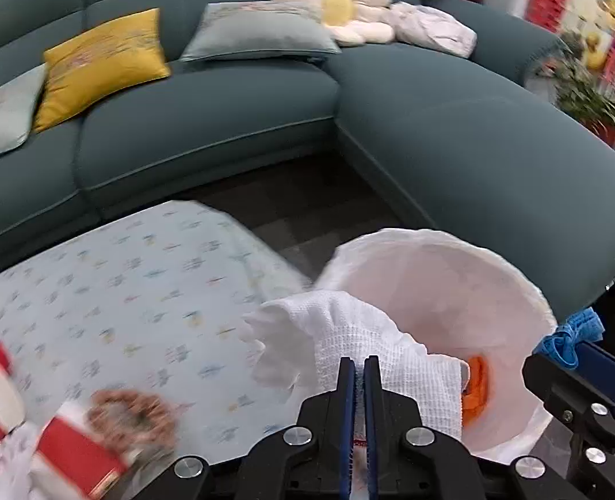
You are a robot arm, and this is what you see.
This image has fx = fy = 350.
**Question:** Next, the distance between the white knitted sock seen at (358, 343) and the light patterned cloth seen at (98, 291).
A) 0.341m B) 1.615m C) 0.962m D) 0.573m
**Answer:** A) 0.341m

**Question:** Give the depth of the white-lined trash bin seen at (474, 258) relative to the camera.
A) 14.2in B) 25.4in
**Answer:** A) 14.2in

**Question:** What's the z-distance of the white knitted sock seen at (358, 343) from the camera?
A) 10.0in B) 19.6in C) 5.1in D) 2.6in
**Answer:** C) 5.1in

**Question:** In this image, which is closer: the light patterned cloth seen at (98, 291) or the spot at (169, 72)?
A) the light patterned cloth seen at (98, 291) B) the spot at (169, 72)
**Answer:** A) the light patterned cloth seen at (98, 291)

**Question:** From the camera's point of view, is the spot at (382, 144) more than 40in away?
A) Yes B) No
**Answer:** B) No

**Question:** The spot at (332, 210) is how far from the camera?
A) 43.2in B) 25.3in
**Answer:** A) 43.2in

